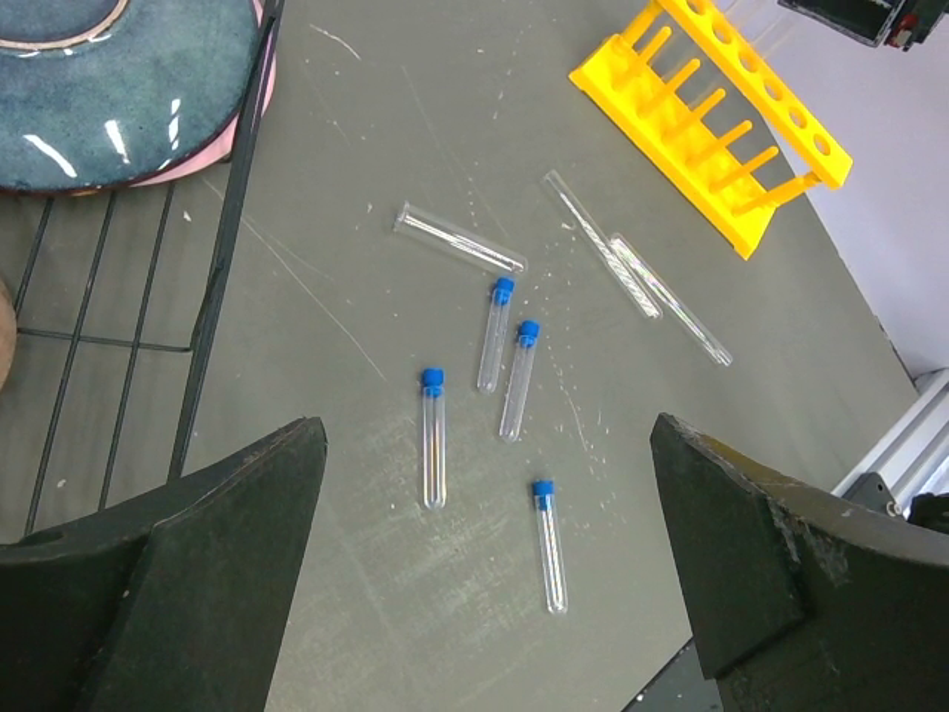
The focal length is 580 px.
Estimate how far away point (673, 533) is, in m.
0.132
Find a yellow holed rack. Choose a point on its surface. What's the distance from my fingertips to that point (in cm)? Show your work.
Where the fingertips would meet: pixel (485, 431), depth ~ 14.9 cm
Yellow holed rack: pixel (617, 77), depth ~ 52.0 cm
Ahead = object depth - fingertip depth = 52.0 - 14.9 = 37.1 cm
Right of the fingertips ~ 12.1 cm
Down from the fingertips ~ -27.1 cm
Distance = sqrt(ahead**2 + right**2 + down**2) = sqrt(37.1**2 + 12.1**2 + (-27.1)**2) = 47.5 cm
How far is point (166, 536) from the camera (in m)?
0.078
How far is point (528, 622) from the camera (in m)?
0.364
